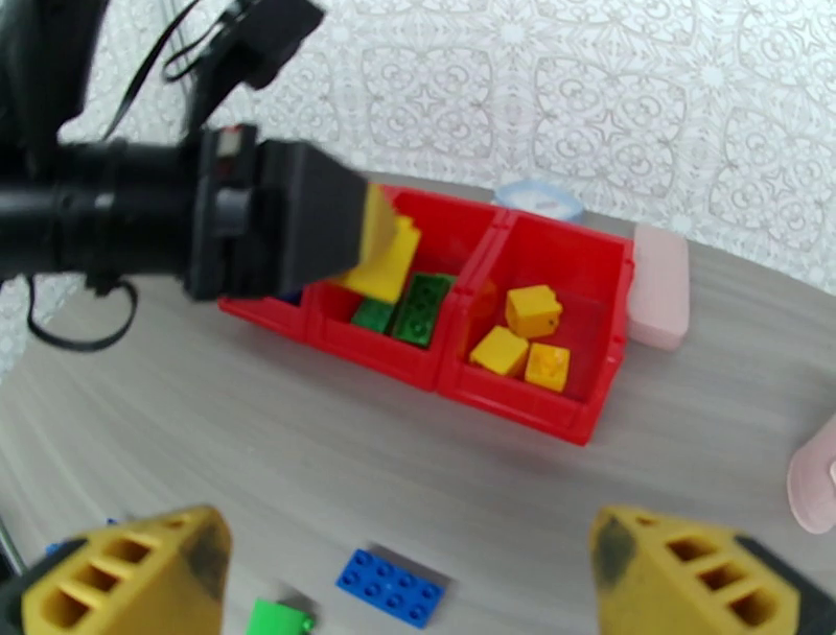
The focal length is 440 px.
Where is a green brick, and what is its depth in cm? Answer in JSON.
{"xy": [372, 313], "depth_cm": 39.1}
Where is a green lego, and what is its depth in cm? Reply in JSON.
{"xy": [271, 618], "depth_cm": 21.3}
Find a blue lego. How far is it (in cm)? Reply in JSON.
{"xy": [396, 591], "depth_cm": 23.2}
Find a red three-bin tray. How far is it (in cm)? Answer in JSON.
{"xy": [497, 250], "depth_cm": 34.8}
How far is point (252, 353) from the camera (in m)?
0.403
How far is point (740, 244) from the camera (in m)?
0.453
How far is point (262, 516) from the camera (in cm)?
29.1
